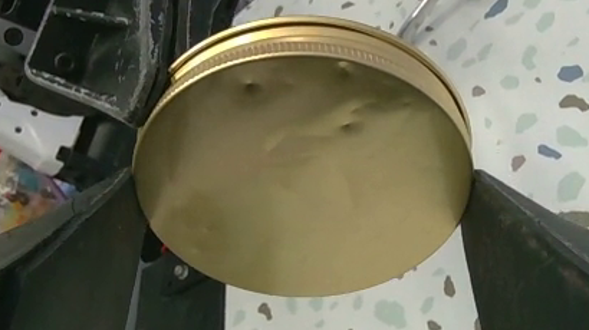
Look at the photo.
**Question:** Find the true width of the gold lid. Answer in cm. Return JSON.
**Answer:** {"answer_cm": 7.5}

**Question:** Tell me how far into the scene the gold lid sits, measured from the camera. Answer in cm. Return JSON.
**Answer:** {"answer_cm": 12.6}

